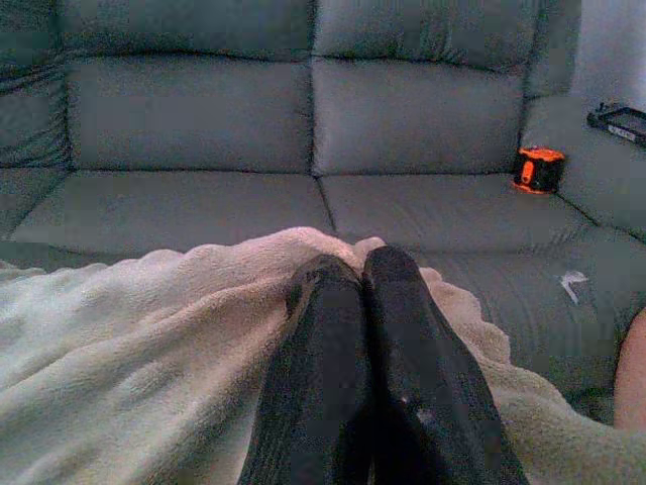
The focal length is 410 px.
Query: Depth reading at the surface at (121, 51)?
A. 91 cm
B. 132 cm
Result: A.
Query: Depth reading at the fabric near (150, 344)?
A. 10 cm
B. 6 cm
Result: A.
Query: Depth reading at the surface at (57, 142)?
A. 92 cm
B. 64 cm
Result: A.
Query: Depth reading at the surface at (132, 17)?
A. 87 cm
B. 49 cm
Result: A.
Query: Depth reading at the surface at (48, 148)?
A. 19 cm
B. 32 cm
C. 54 cm
D. 91 cm
Result: D.
Query: Depth reading at the surface at (204, 75)?
A. 93 cm
B. 65 cm
Result: A.
Query: How far is the surface at (260, 100) from where the picture was taken?
A. 95 cm
B. 44 cm
Result: A.
